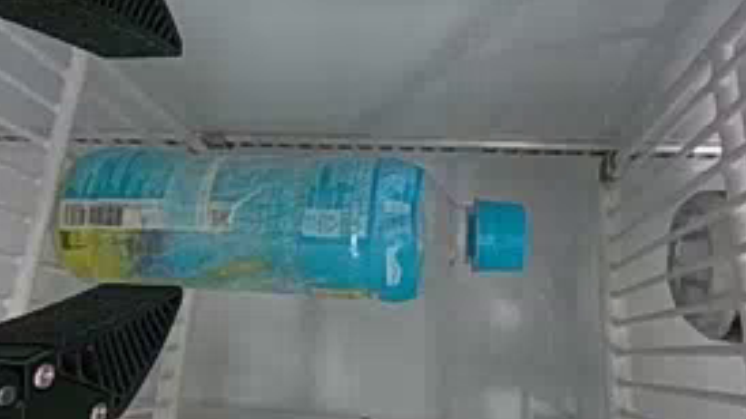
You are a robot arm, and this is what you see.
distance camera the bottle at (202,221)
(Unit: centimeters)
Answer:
24.5 centimeters
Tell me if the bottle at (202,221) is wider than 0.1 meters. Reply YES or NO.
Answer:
NO
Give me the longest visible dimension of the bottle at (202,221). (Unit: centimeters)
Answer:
19.8 centimeters
